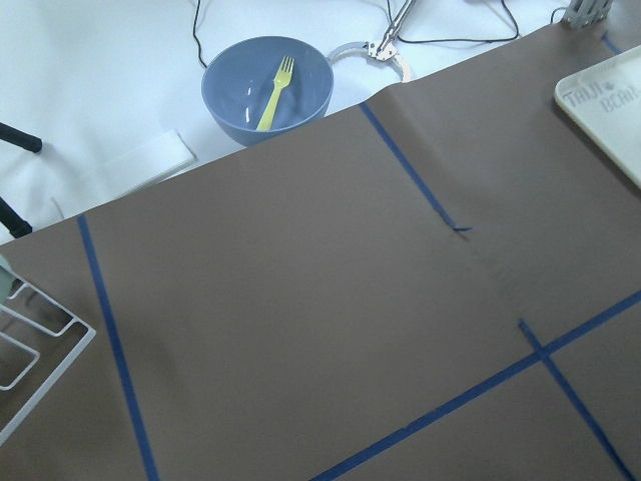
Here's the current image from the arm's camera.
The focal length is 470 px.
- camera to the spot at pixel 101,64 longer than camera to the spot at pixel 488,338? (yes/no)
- Yes.
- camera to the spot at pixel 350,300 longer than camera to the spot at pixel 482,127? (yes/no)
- No.
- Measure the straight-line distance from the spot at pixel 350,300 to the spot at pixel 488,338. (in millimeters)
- Approximately 152 mm.
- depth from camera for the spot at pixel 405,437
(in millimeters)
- Approximately 450 mm.
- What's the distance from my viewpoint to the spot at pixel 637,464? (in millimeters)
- Approximately 438 mm.
